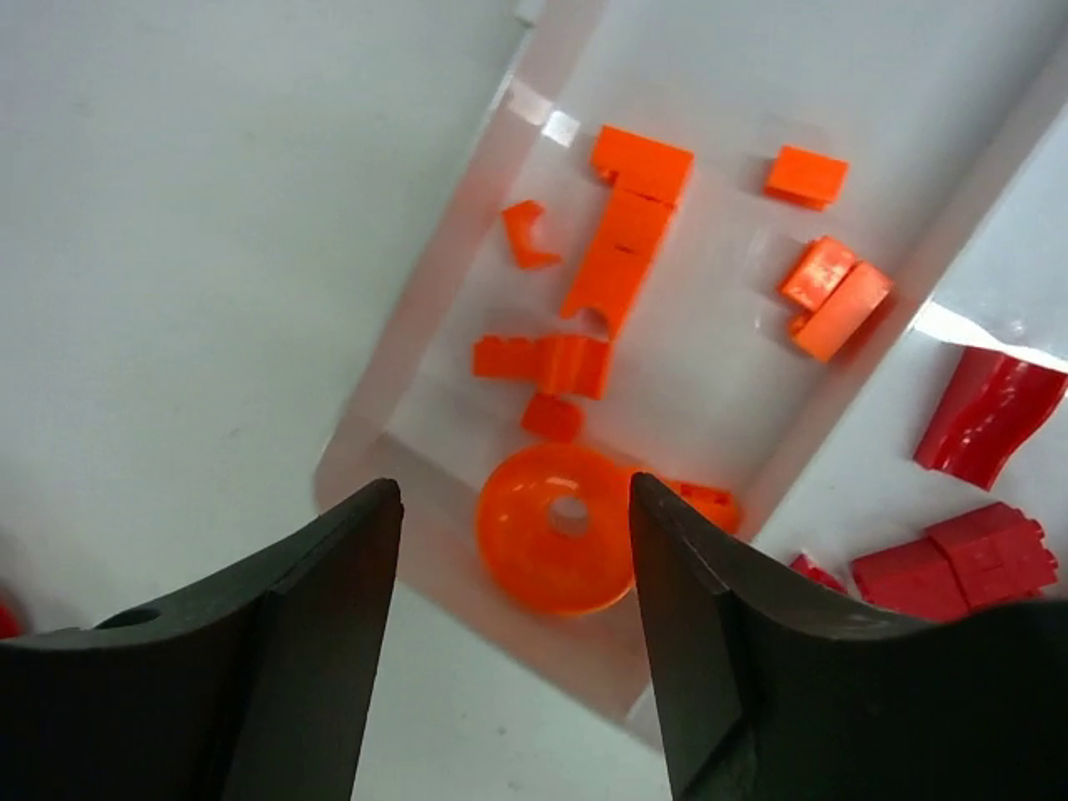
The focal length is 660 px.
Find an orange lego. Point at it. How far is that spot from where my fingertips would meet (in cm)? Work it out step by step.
Where the fingertips would meet: at (514, 490), depth ≈ 14.9 cm
Orange lego: at (806, 179), depth ≈ 15.5 cm
Forward = object depth − fingertip depth = 15.5 − 14.9 = 0.6 cm
Right of the fingertips ≈ 6.9 cm
Down from the fingertips ≈ -7.3 cm
Straight-line distance = √(forward² + right² + down²) = √(0.6² + 6.9² + (-7.3)²) = 10.1 cm
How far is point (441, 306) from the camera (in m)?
0.196
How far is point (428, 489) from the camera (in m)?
0.206
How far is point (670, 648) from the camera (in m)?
0.106
